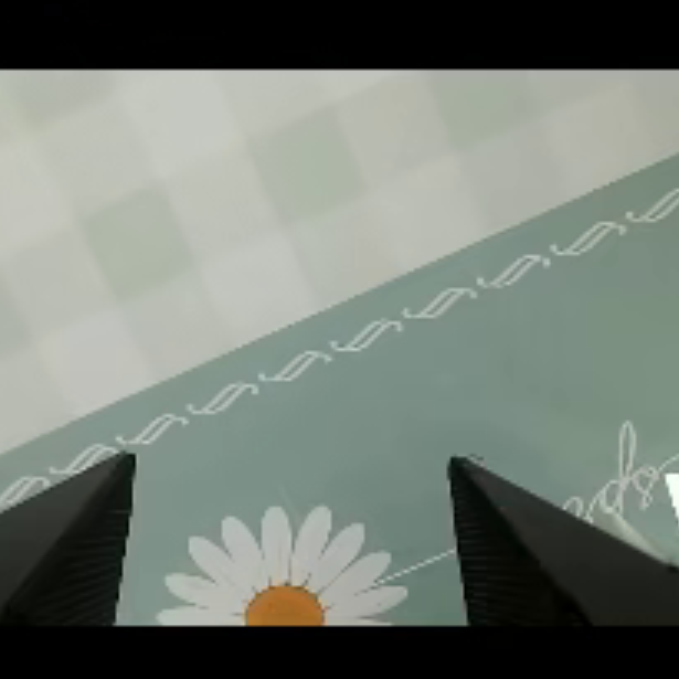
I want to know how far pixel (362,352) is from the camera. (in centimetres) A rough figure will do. approx. 35cm
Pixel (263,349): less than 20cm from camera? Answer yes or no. no
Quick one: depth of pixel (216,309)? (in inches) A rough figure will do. approx. 13in
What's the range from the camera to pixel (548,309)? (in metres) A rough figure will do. approx. 0.36m
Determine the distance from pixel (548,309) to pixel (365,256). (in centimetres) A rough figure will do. approx. 8cm
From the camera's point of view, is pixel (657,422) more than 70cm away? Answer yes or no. no
